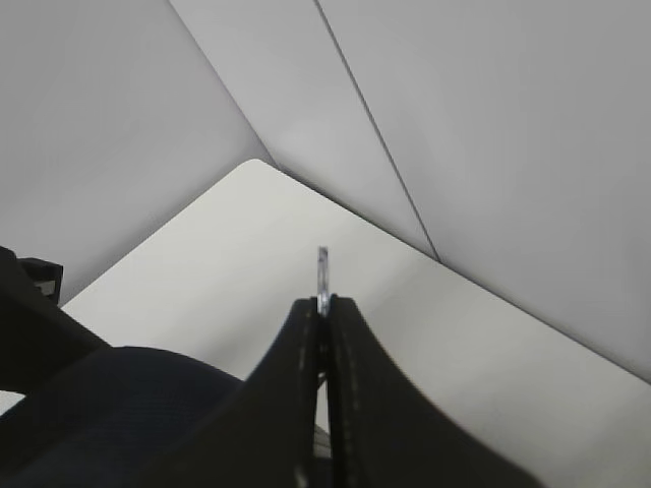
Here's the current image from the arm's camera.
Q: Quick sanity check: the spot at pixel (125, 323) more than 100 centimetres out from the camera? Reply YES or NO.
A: NO.
